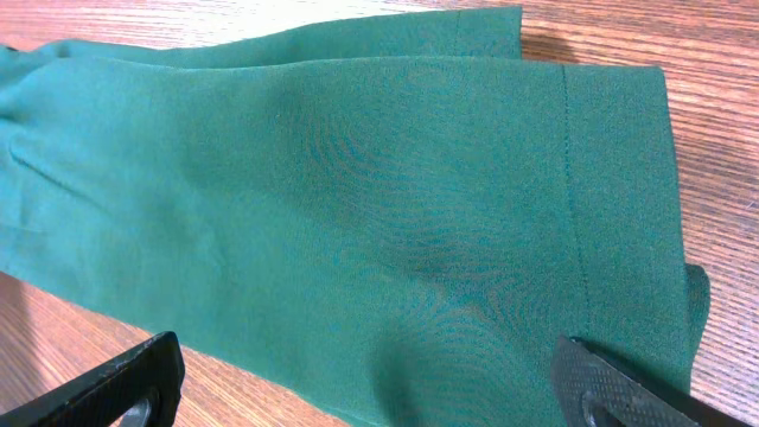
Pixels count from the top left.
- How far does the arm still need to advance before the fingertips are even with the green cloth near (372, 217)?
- Close to 6.3 centimetres.
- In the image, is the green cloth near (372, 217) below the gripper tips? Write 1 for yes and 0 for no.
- 0.
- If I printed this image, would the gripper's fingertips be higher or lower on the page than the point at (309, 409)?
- The gripper's fingertips are higher in the image.
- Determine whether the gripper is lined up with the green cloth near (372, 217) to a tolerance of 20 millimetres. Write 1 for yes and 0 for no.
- 1
